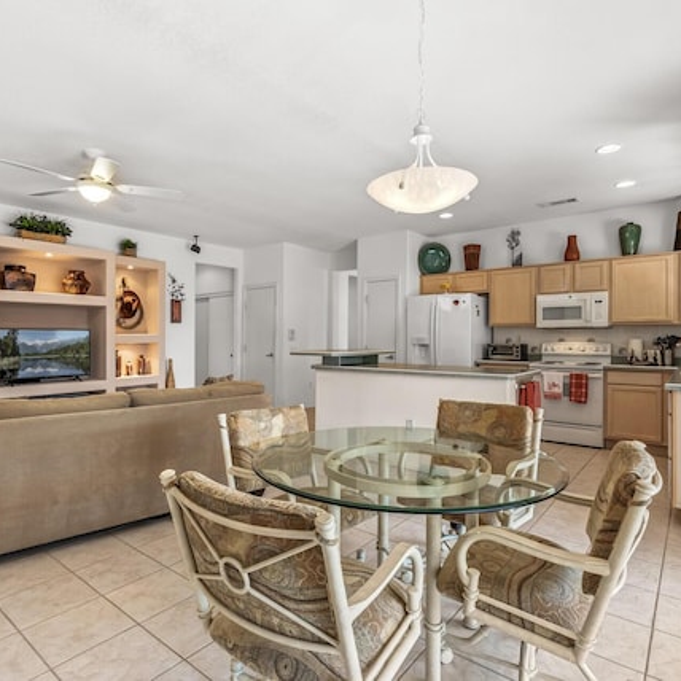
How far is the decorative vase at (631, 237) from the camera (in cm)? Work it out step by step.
Edge pixels: (630, 221), (630, 255)
Actual size ≈ 36.7 cm
Apparent size = 255 − 221 = 34 px
Focal length ≈ 460 px
Distance = focal length × actual size ÷ apparent size = 460 × 36.7 ÷ 34 = 496.5 cm
